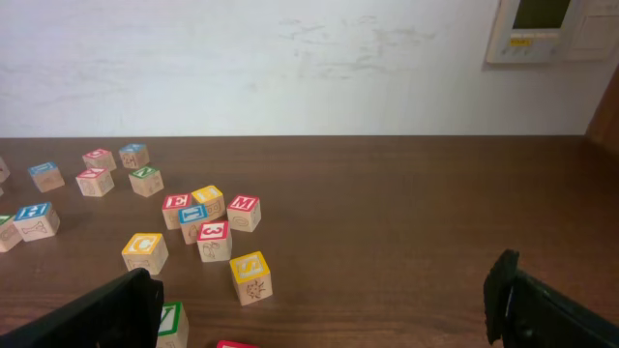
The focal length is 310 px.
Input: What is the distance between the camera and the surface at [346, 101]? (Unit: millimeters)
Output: 599 mm.
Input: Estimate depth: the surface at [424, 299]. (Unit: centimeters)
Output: 29.2 cm.
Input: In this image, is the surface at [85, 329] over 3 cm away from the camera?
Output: Yes.
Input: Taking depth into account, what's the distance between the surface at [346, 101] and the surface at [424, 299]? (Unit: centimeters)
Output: 40.1 cm.
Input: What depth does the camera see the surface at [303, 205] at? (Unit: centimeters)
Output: 42.5 cm.
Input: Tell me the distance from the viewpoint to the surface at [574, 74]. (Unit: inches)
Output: 22.8 in.
